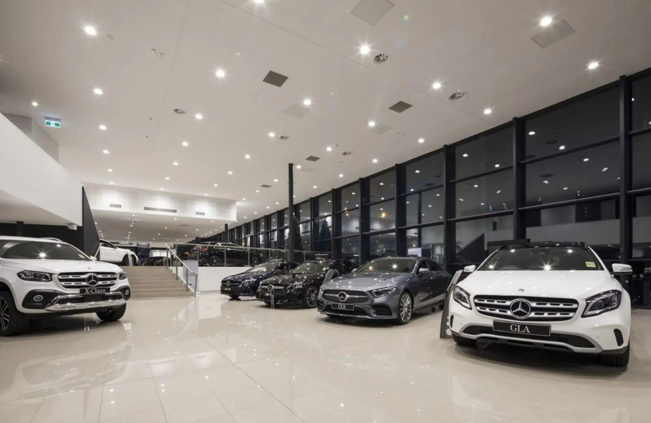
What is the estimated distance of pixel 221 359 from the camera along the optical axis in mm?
3518

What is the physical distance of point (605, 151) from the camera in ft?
24.2

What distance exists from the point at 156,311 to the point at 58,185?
4.61 meters

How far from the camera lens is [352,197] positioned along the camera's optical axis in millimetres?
15414

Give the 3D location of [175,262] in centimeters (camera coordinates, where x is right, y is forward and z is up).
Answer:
(-567, 1255, -193)

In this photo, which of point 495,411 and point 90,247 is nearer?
point 495,411

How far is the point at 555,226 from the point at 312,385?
7902 mm

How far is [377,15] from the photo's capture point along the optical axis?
16.4ft

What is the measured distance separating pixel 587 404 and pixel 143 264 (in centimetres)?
2417

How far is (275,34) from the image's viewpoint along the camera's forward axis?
5.41m

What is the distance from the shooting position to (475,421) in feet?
6.97

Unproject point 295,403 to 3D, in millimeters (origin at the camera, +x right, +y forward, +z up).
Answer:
(-218, 2408, -1390)

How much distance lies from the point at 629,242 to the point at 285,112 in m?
7.90

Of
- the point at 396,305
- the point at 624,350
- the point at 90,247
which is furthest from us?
the point at 90,247

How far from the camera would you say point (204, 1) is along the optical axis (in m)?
4.70

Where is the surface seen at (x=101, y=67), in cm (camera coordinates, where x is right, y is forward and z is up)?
(-423, 627, 271)

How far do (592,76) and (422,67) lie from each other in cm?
363

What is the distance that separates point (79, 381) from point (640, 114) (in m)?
9.96

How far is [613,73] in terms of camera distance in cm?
668

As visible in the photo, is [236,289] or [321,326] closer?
[321,326]

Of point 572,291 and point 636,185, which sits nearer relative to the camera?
point 572,291

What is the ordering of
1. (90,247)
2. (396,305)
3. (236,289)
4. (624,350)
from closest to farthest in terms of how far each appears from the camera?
(624,350) < (396,305) < (236,289) < (90,247)

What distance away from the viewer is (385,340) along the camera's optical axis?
434 centimetres
